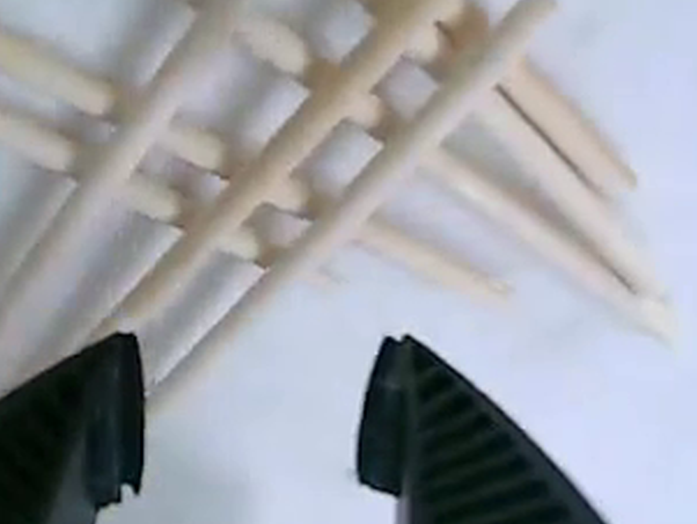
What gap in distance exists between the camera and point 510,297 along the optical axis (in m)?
0.188

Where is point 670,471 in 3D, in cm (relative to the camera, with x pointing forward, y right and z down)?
(22.0, 6.2, 4.1)

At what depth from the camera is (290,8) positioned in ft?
0.488

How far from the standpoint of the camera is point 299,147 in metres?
0.162

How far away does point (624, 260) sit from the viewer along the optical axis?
18.4 cm

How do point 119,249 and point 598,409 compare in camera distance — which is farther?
point 598,409

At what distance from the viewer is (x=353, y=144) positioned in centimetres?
16.3

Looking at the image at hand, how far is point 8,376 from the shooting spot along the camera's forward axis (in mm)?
186

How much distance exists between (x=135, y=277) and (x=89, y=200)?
0.019m

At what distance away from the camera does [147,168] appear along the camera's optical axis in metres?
0.163

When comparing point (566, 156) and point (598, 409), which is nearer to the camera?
point (566, 156)

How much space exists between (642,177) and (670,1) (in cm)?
3.0

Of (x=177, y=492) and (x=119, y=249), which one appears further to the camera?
(x=177, y=492)

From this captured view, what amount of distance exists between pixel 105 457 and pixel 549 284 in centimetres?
9.2

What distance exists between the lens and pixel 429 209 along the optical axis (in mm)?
174

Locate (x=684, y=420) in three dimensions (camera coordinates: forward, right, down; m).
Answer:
(0.211, 0.062, 0.029)

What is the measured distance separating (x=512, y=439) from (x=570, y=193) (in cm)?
6.9

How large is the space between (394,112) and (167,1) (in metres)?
0.038

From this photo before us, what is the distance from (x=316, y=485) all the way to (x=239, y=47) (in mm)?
99

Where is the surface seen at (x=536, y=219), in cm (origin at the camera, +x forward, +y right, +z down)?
(17.7, 3.0, -0.7)

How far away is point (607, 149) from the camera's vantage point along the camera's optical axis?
0.557 ft
